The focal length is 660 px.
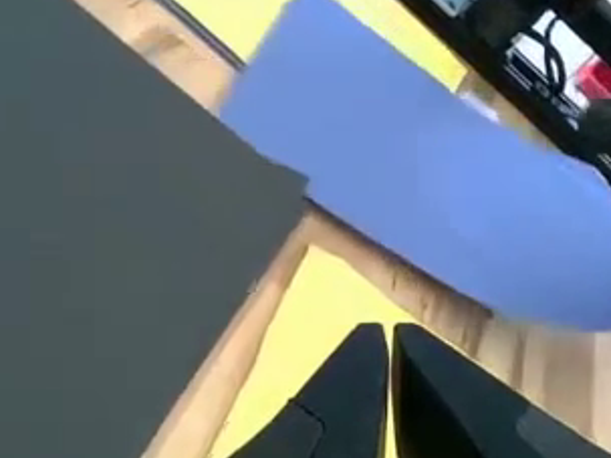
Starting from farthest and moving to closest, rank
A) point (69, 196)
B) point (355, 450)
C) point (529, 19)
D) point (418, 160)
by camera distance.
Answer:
point (529, 19) > point (418, 160) > point (69, 196) > point (355, 450)

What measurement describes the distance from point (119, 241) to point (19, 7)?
134 mm

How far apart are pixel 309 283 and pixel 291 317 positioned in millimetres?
26

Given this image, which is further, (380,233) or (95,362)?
(380,233)

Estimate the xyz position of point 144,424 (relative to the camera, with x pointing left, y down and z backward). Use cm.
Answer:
(5.8, 7.0, -23.4)

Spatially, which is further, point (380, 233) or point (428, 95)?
point (428, 95)

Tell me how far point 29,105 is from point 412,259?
218 mm

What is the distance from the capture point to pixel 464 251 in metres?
0.412

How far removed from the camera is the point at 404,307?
35.7cm

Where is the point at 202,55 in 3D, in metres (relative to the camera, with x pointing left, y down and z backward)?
(0.059, -0.100, -0.383)

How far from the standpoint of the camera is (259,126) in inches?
14.79

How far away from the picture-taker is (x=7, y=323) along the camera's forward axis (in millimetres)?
227

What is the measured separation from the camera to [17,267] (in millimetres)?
241

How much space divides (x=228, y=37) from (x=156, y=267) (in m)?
0.190

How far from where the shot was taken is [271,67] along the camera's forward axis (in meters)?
0.413

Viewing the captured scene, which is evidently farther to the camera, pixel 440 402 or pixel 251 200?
pixel 251 200

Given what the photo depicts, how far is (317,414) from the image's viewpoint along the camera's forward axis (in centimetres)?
7.0

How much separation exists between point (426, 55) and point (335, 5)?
0.351 feet

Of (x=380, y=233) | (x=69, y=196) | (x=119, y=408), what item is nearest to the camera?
(x=119, y=408)

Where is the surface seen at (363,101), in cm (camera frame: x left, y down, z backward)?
(-4.0, -8.7, -44.8)

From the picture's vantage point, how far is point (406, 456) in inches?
3.44

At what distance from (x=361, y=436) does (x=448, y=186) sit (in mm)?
390

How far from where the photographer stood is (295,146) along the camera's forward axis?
38.2 centimetres
